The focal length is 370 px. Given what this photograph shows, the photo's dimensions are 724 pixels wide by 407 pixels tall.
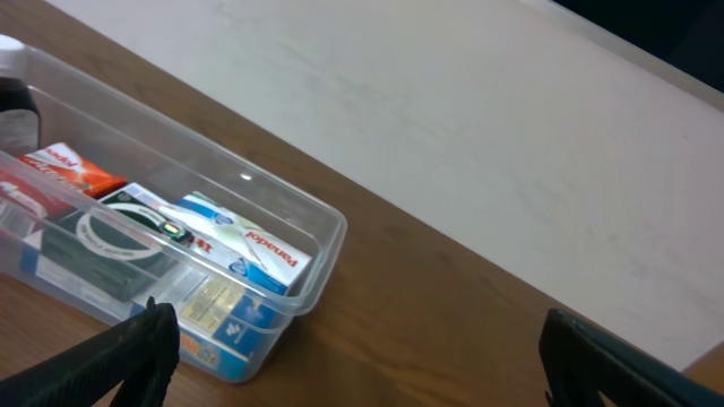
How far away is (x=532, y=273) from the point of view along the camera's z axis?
618 mm

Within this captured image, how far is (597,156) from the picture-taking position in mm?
531

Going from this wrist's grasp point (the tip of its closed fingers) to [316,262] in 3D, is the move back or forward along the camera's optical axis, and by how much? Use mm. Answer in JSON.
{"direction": "forward", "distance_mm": 199}

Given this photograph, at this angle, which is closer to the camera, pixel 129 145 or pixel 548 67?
pixel 129 145

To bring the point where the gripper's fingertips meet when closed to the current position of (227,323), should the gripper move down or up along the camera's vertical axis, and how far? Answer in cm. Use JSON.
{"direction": "down", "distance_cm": 5.2}

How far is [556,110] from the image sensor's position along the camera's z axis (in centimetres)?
52.4

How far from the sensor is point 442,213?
2.039 feet

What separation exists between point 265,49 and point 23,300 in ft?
1.601

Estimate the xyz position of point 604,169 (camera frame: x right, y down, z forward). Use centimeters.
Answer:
(36.1, -4.8, 53.5)

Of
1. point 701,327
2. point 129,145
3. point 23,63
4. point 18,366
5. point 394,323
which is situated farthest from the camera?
point 701,327

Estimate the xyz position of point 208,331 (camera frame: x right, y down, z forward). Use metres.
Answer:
(-0.102, 0.089, 0.249)

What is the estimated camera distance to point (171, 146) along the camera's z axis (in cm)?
32.9

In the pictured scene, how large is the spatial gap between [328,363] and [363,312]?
0.260 ft

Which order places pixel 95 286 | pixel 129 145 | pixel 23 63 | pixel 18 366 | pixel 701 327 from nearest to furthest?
pixel 18 366
pixel 95 286
pixel 23 63
pixel 129 145
pixel 701 327

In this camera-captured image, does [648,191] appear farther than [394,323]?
Yes

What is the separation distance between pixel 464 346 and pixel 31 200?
403 mm

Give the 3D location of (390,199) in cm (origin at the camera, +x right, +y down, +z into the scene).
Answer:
(5.6, -0.4, 63.8)

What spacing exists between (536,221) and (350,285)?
352 mm

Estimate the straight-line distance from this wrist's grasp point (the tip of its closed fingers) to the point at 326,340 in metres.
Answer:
0.249

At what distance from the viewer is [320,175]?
1.950ft

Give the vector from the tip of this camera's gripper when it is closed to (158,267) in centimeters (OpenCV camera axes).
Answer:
(-13.3, 0.9, 14.9)

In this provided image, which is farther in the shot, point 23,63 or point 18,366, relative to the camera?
point 23,63

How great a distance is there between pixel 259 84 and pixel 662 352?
81.5cm

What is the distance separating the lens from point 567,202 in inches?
22.22

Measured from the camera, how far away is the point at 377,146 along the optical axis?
61.1 cm

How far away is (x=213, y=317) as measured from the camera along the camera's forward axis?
0.258 m

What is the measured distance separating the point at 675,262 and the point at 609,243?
0.319 feet
